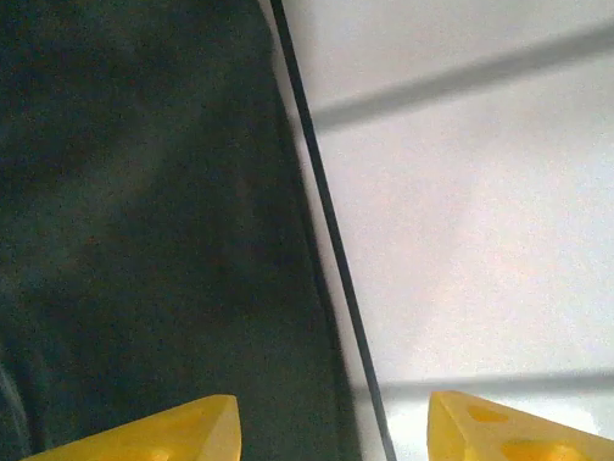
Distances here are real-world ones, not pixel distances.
1. Please give distance of point [475, 300] from point [282, 49].
It's about 104 mm.
2. Compute the norm of the vector from point [275, 145] to point [402, 93].
I'd say 45 mm.
3. Could you estimate how far point [187, 201] is from the camera?
165 mm.
4. Estimate depth: point [282, 49].
It's about 161 mm away.
5. Report the depth value at point [372, 367].
About 174 mm.
6. Need depth of point [400, 164] from the camera.
Its depth is about 154 mm.
